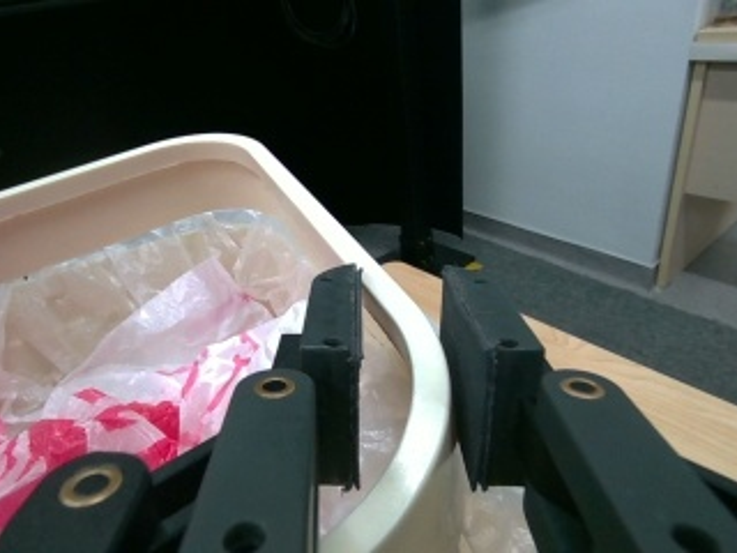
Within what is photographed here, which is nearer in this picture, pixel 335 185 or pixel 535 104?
pixel 535 104

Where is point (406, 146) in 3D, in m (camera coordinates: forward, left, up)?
(1.556, -0.117, 0.404)

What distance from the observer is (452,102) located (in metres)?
1.447

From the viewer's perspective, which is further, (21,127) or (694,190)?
(694,190)

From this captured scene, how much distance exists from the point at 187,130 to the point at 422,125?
2.265 ft

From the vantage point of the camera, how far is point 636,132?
1.362 meters

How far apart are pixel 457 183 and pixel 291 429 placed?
158.2cm

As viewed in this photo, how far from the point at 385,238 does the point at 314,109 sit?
556mm

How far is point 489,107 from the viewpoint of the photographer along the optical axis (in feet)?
5.526

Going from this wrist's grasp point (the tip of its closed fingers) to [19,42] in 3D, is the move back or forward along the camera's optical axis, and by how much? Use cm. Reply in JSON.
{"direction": "forward", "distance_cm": 88.9}

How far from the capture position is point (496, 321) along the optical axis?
8.5 centimetres

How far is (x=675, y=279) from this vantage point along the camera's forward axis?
5.050ft

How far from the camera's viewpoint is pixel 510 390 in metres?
0.078

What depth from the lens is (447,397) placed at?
0.089 metres

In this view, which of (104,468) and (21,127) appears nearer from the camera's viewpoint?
(104,468)

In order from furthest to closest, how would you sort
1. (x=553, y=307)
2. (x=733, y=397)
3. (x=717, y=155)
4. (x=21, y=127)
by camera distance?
1. (x=553, y=307)
2. (x=717, y=155)
3. (x=733, y=397)
4. (x=21, y=127)

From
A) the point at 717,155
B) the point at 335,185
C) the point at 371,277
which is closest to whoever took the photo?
the point at 371,277

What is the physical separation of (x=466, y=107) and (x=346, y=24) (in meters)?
0.519

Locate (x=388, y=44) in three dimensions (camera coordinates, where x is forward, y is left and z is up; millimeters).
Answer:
(1434, -55, 665)

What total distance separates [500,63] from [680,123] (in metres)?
0.554

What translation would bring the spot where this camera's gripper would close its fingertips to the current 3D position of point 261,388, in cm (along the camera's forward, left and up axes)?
(-4.2, 2.2, -0.7)

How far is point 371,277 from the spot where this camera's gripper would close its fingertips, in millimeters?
33

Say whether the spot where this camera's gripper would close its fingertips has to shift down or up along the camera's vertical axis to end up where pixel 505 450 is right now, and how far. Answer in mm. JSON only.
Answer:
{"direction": "down", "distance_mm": 19}

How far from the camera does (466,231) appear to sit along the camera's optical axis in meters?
1.987

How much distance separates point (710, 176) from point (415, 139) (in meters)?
0.797

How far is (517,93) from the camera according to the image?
1.582m

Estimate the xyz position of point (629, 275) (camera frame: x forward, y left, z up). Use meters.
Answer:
(1.558, -0.808, 0.003)
